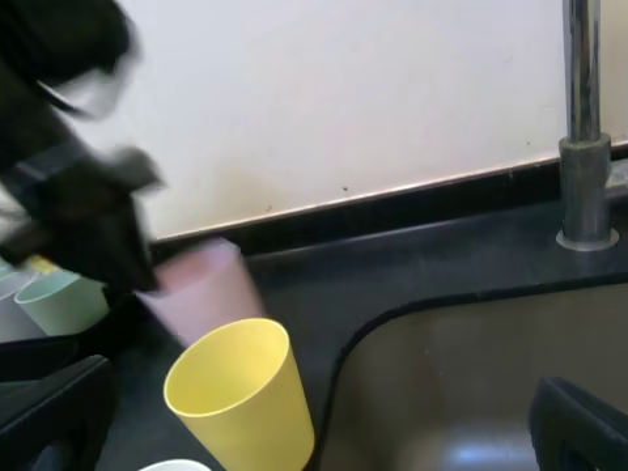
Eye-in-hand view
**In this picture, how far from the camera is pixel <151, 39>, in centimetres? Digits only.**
46.9

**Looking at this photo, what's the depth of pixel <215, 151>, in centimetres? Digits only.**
51.5

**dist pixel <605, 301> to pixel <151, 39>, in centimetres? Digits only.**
50.4

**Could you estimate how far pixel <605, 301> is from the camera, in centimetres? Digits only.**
33.0

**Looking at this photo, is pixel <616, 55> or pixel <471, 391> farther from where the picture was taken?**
pixel <616, 55>

